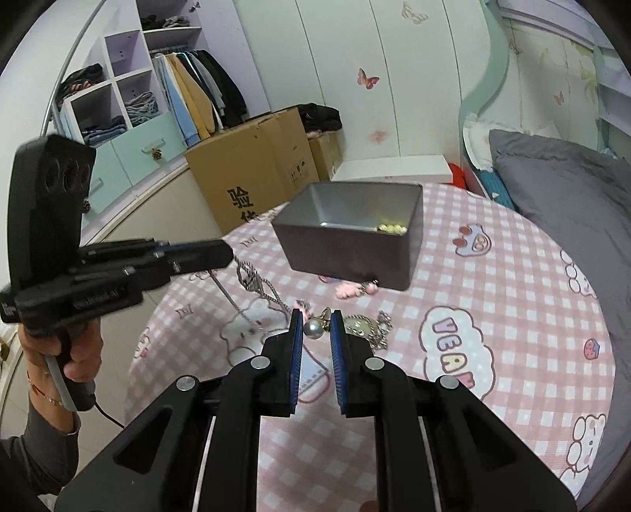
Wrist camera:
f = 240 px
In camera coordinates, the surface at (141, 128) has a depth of 76 centimeters.
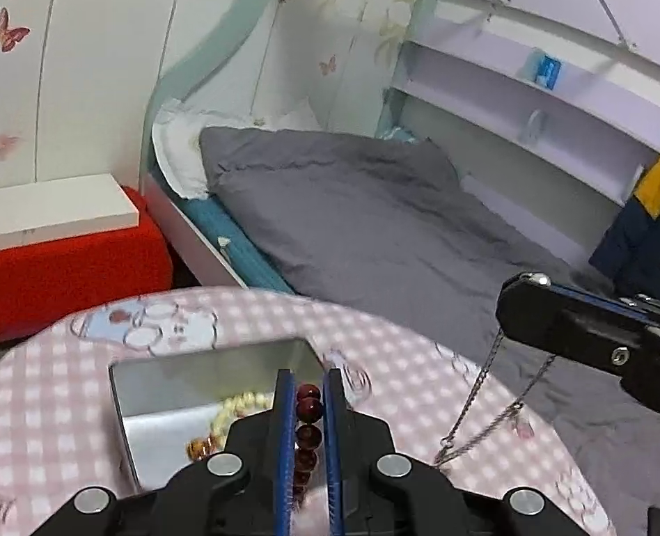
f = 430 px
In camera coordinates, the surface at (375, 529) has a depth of 7 centimeters.
